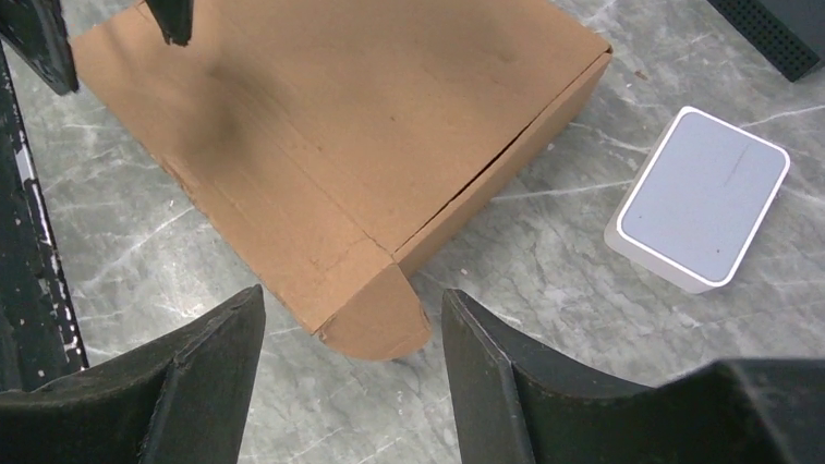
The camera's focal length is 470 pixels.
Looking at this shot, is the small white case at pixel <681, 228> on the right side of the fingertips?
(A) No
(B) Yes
B
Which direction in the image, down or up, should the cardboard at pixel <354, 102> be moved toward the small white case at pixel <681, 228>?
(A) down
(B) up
A
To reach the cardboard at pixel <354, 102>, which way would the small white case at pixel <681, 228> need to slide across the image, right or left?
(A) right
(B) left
B
